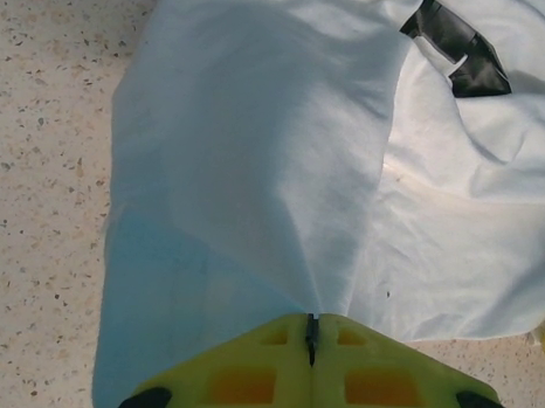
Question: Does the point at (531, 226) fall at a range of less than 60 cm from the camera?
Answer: Yes.

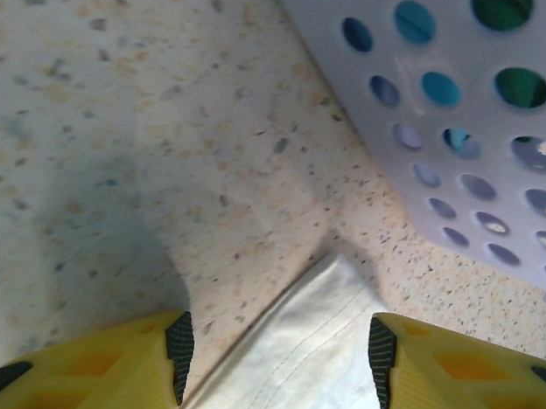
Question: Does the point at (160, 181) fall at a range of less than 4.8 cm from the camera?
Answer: No.

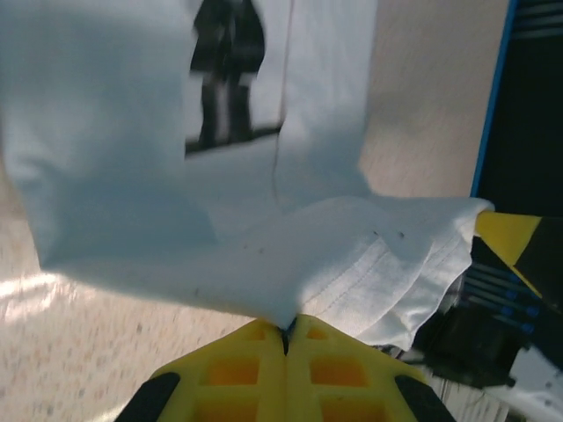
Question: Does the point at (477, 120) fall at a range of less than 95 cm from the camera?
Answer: Yes.

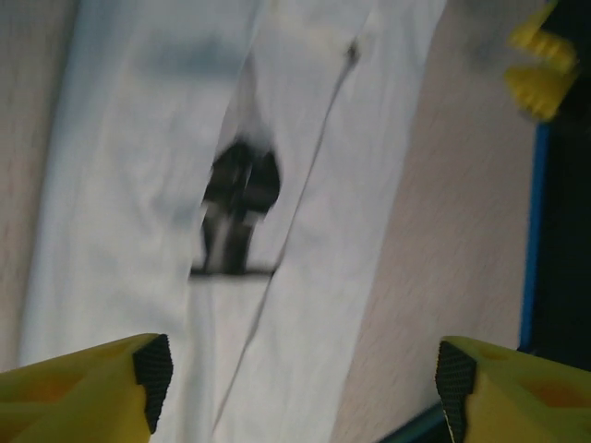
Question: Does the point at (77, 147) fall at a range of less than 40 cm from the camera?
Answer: Yes.

